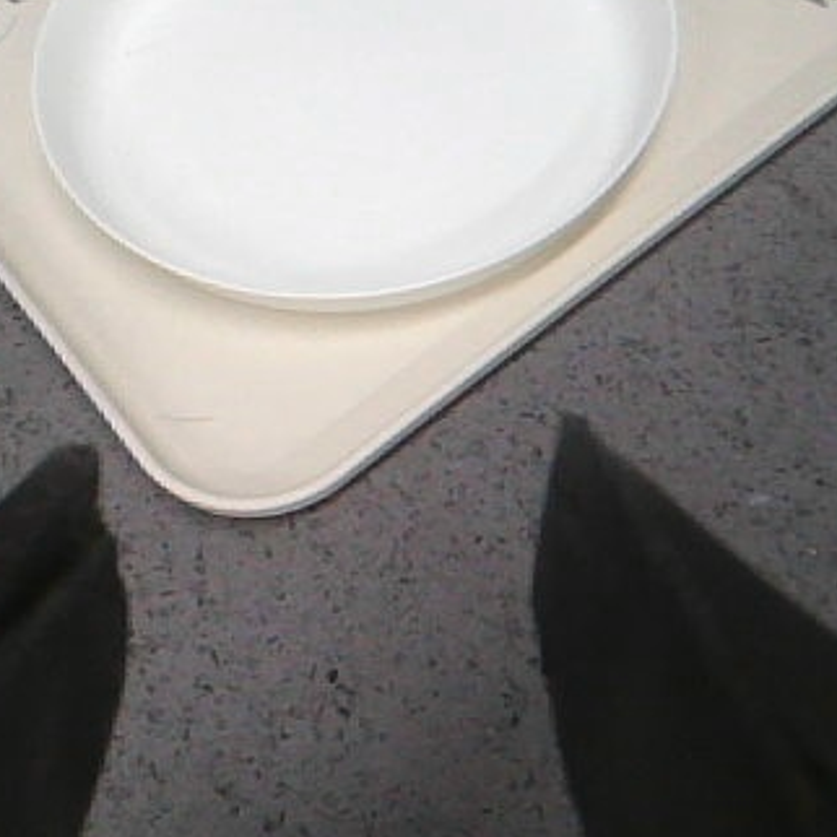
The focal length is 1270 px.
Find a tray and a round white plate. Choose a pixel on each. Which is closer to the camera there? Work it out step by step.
Tray: pixel (248, 406), depth ~ 31.6 cm
Round white plate: pixel (347, 68), depth ~ 37.7 cm
Compare the depths: 31.6 < 37.7
Closer: tray
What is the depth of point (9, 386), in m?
0.330
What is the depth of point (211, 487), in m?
0.303
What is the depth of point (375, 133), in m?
0.361
